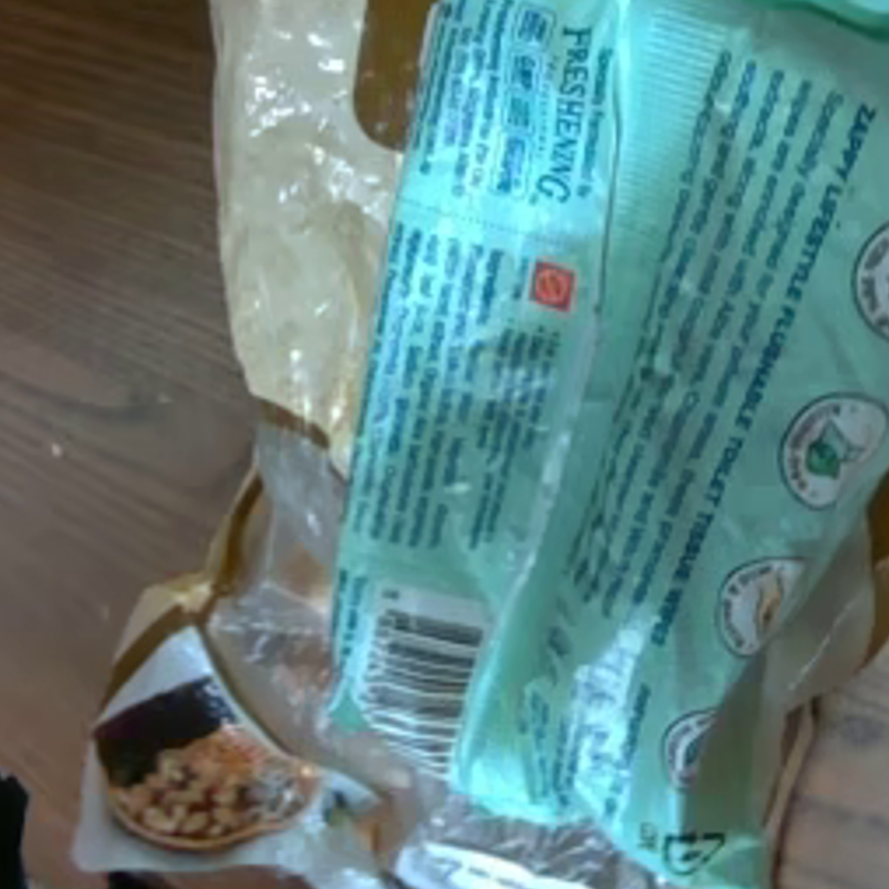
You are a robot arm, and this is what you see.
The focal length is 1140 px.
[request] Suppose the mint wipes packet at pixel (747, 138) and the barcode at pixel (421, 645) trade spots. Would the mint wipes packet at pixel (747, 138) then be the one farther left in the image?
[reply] yes
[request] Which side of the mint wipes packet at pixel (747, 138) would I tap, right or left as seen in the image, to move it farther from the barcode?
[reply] left
